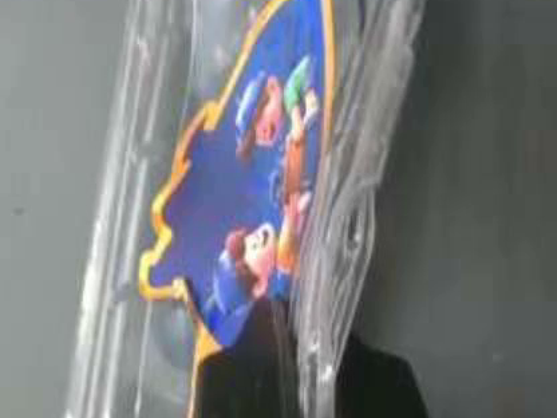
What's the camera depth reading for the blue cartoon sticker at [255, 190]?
6.1 inches
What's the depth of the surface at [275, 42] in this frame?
6.5 inches
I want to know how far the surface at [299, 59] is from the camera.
6.2 inches
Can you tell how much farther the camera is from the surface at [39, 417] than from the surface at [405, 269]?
2.1 inches
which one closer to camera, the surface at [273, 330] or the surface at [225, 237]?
The surface at [273, 330]
